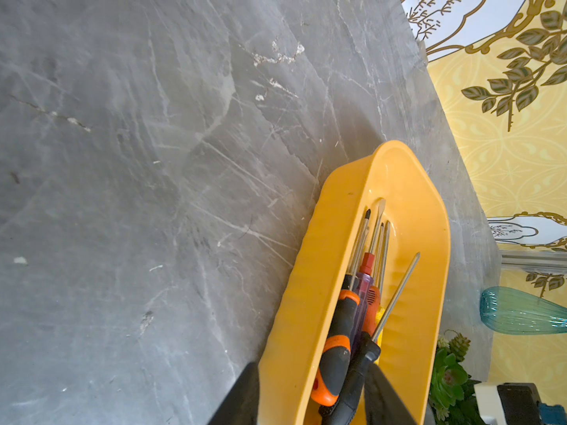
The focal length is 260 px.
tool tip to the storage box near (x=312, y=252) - 11 cm
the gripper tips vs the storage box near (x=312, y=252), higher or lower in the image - lower
